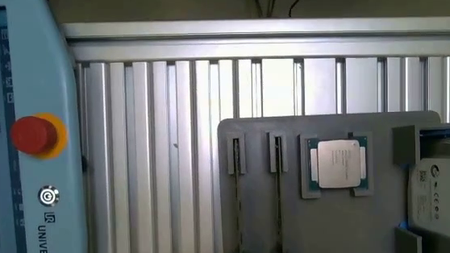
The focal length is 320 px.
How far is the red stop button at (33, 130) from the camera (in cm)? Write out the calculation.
Physical span: about 2.9 cm
Opposite edges: (33, 116), (33, 154)
Span in the image = 154 - 116 = 38 px
Depth = focal length * physical span / span in the image = 320 * 2.9 / 38 = 24.4 cm
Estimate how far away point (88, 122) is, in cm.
30.1
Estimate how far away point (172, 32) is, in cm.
29.6
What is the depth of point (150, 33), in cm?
29.6
